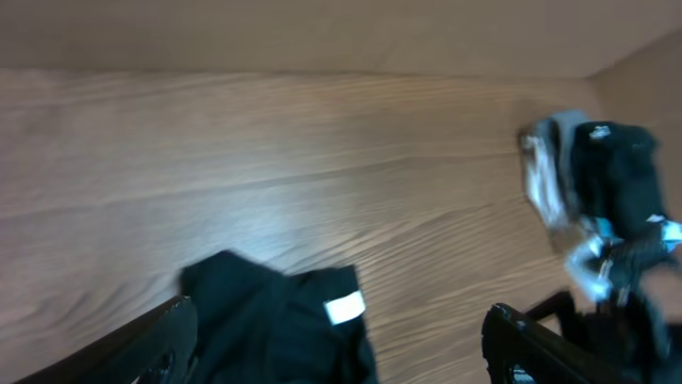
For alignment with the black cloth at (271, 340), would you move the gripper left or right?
Looks like left.
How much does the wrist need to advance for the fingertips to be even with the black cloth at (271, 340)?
7.5 inches ahead.
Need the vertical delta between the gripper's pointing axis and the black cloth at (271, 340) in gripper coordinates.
Go 9.1 inches down.
